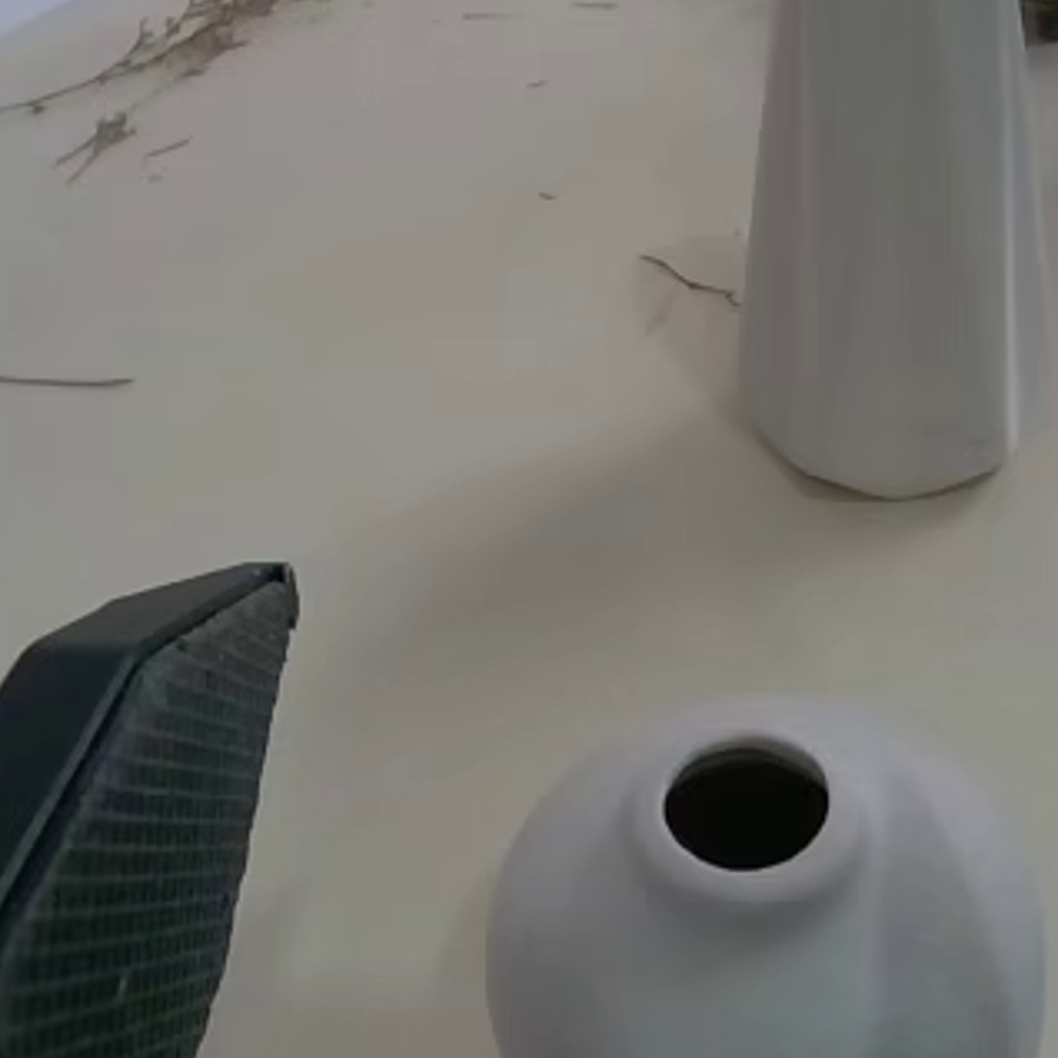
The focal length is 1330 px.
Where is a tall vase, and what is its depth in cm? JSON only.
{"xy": [889, 148], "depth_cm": 26.5}
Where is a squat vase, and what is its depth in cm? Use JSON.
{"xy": [760, 1046], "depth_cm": 12.4}
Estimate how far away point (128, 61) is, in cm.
62.7
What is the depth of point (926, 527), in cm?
31.3
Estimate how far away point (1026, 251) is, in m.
0.291
